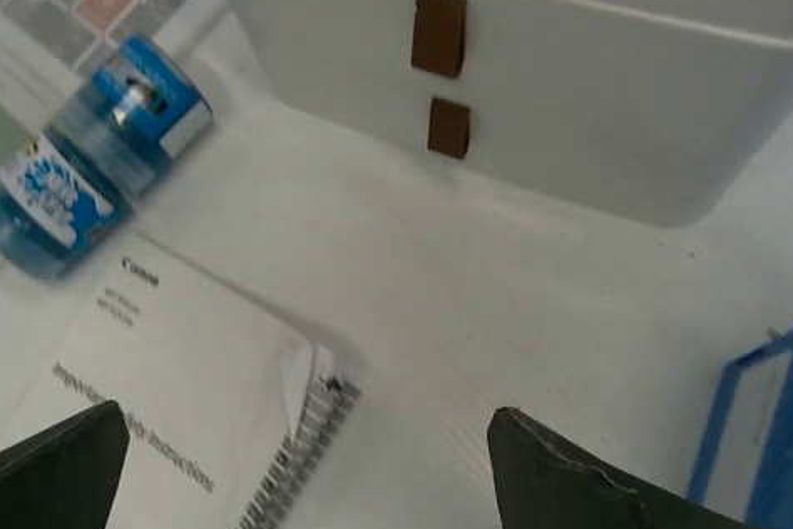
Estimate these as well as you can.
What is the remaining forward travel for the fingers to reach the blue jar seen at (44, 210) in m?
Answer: Around 0.209 m to go.
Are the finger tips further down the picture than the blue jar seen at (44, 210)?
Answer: Yes.
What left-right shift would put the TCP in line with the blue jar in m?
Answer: Around 0.157 m to the left.
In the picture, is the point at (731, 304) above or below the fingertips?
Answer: In the picture, the point at (731, 304) is above the fingertips.
